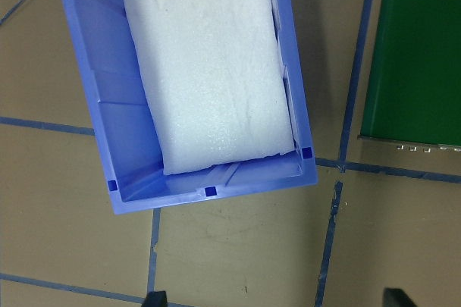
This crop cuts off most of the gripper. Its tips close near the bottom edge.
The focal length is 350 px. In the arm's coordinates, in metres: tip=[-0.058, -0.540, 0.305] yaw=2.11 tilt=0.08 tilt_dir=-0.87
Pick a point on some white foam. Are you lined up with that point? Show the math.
White foam: pixel (206, 45)
Where the gripper would land: (273, 185)
Error right in the image ~ -0.077 m
Error up in the image ~ 0.174 m
Image right, in the arm's axes = (cos(yaw), sin(yaw)) = (cos(2.11), sin(2.11)) = (-0.513, 0.858)
Image up, in the arm's axes = (-sin(yaw), cos(yaw)) = (-0.858, -0.513)
Move = error right * image right + error up * image up = -0.077 * (-0.513, 0.858) + 0.174 * (-0.858, -0.513) = (-0.110, -0.155) m
New position = tip + move = (-0.058, -0.540) + (-0.110, -0.155) = (-0.168, -0.695) m
Length of the move = sqrt((-0.110)**2 + (-0.155)**2) = 0.190 m
Lined up (within 0.02 m)? 0.190 >= 0.02, so no
